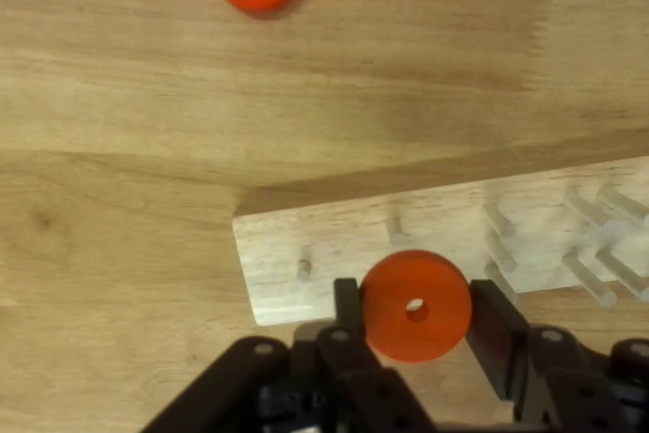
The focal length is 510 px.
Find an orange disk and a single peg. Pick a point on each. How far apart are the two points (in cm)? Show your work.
Orange disk: at (396, 306), depth: about 15.8 cm
Single peg: at (304, 270), depth: about 22.0 cm
Offset in the image plane: about 3.2 cm
Depth offset = 22.0 - 15.8 = 6.2 cm
Distance = sqrt(offset in the image plane^2 + depth offset^2) = sqrt(3.2^2 + 6.2^2) = 7.0 cm
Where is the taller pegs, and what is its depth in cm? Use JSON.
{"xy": [631, 278], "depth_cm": 20.4}
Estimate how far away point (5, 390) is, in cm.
26.3
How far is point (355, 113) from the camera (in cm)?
20.8
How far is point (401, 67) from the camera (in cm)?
20.1
